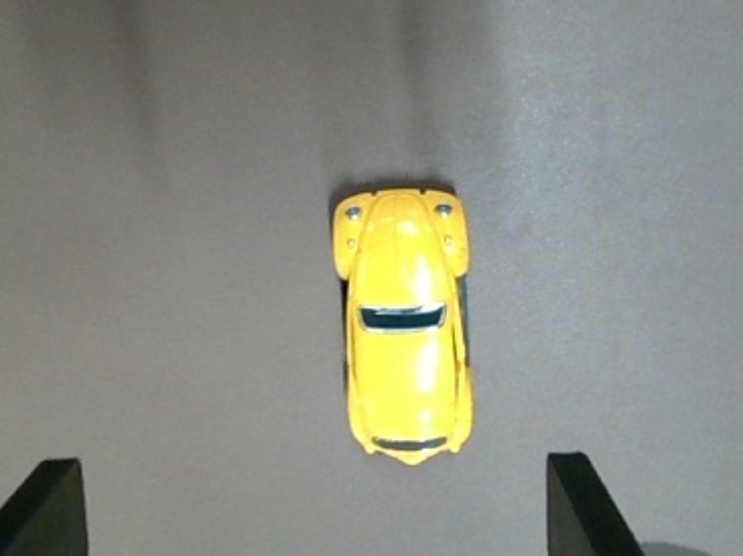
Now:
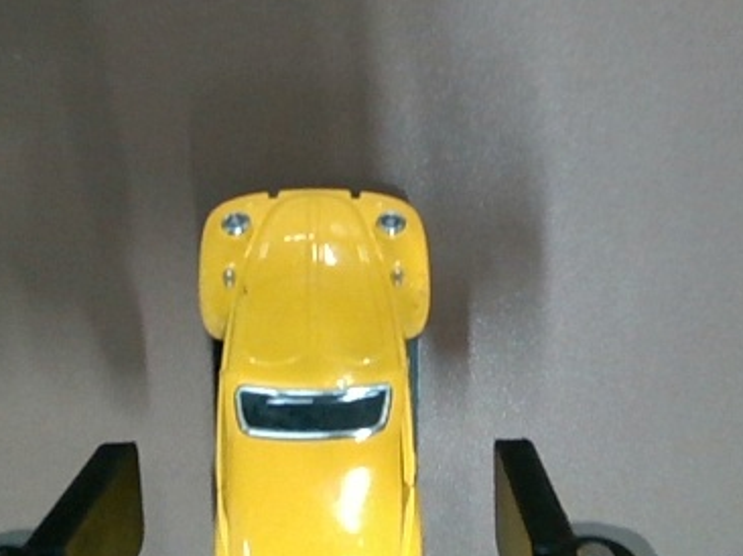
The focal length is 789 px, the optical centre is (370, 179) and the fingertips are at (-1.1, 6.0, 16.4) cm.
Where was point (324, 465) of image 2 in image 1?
[409, 347]
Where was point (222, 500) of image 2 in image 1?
[352, 370]
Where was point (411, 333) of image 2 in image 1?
[458, 273]
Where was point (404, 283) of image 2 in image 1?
[453, 244]
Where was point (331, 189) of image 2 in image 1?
[408, 188]
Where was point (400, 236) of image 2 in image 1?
[449, 216]
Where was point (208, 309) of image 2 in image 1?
[339, 262]
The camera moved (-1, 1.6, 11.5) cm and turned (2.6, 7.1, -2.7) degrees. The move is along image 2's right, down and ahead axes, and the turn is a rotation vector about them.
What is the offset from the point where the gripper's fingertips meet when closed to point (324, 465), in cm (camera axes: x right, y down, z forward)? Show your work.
Match in image 1: (409, 347)
Lens distortion: small
With the camera's turn undone = (409, 347) rotated by (-2.6, -7.1, 2.7) degrees = (302, 385)
Disparity in y = 385 - 465 = -80 px
Pixels from centre = 385 - 179 = 206 px
Depth = (focal length * move down - pixels from centre * move ahead) / disparity = (789 * 1.6 - 206 * 11.5) / (-80) = (1262.4 - 2369) / (-80) = -1106.6 / (-80) = 13.8 cm
Right of the camera = (x - centre x) * depth / focal length = (324 - 370) * 13.8 / 789 = -0.8 cm
Down from the camera = (y - centre y) * depth / focal length = (465 - 179) * 13.8 / 789 = 5.0 cm
From the fingertips = (right, down, depth) - fingertips = (-0.8, 5.0, 13.8) - (-1.1, 6.0, 16.4) = (0.3, -1.0, -2.6) cm
Between the fingers? maybe
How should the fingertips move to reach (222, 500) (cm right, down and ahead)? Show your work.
Match in image 1: (352, 370)
Lens distortion: small
With the camera's turn undone = (352, 370) rotated by (-2.6, -7.1, 2.7) degrees = (242, 407)
Disparity in y = 407 - 500 = -93 px
Pixels from centre = 407 - 179 = 228 px
Depth = (focal length * move down - pixels from centre * move ahead) / disparity = (789 * 1.6 - 228 * 11.5) / (-93) = (1262.4 - 2622) / (-93) = -1359.6 / (-93) = 14.6 cm
Right of the camera = (x - centre x) * depth / focal length = (222 - 370) * 14.6 / 789 = -2.7 cm
Down from the camera = (y - centre y) * depth / focal length = (500 - 179) * 14.6 / 789 = 5.9 cm
From the fingertips = (right, down, depth) - fingertips = (-2.7, 5.9, 14.6) - (-1.1, 6.0, 16.4) = (-1.6, -0.1, -1.8) cm
Between the fingers? yes
